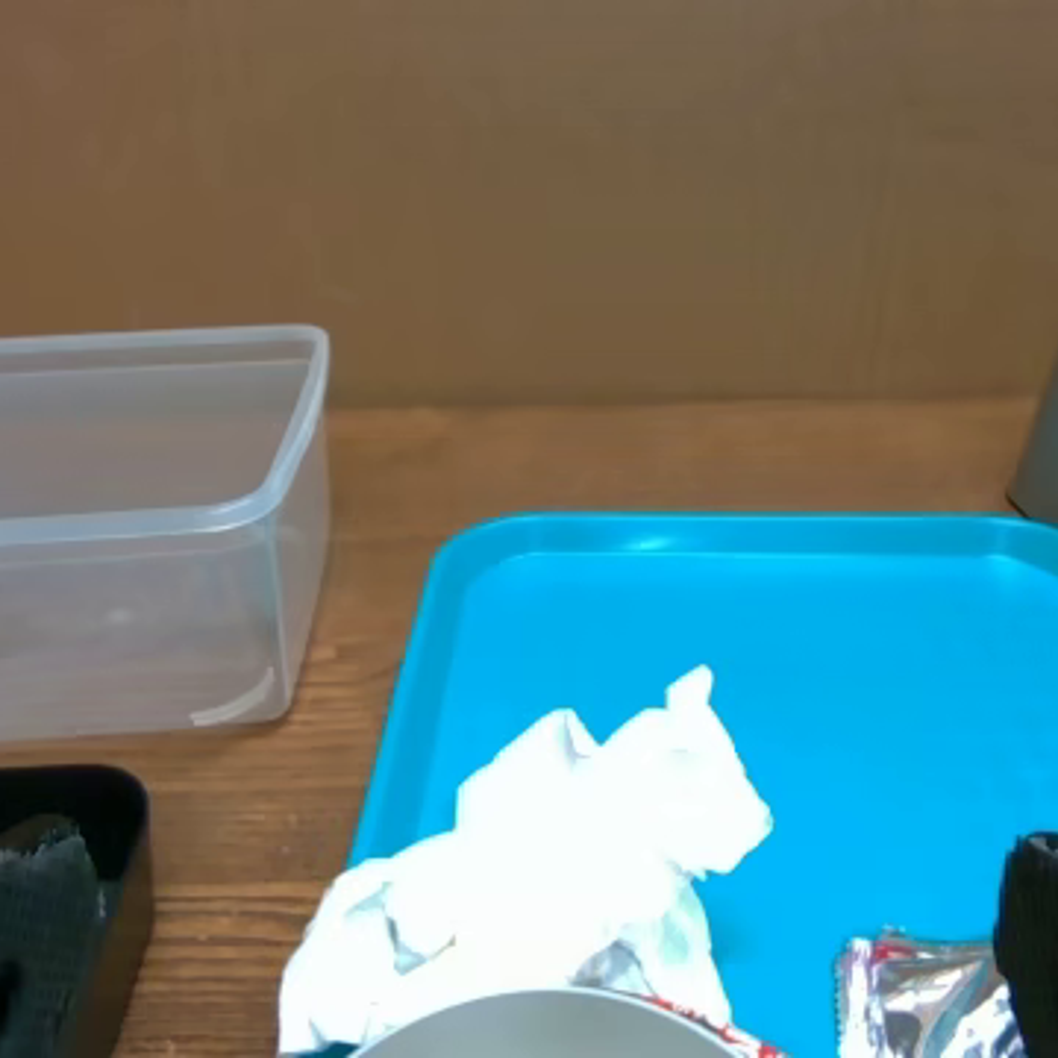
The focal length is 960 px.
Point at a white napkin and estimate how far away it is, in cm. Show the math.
Location: (542, 897)
Endpoints: (346, 872), (760, 841)
Size in the image = sqrt((760 - 346)^2 + (872 - 841)^2) = 415 px
Real size: about 11.2 cm
Distance from the camera = focal length * real size / size in the image = 960 * 11.2 / 415 = 25.9 cm
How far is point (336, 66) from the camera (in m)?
0.54
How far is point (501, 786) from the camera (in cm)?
26.2
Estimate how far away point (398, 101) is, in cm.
54.4
